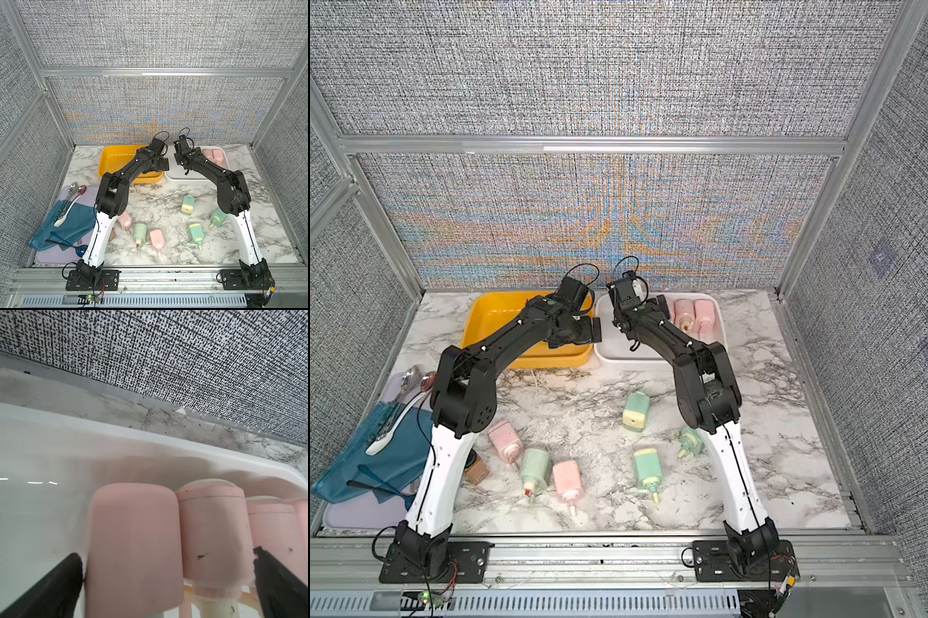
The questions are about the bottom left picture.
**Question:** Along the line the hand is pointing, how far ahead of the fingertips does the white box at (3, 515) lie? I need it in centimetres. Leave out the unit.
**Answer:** 3.7

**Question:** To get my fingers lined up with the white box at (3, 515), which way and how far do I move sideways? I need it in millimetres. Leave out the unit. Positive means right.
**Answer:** -123

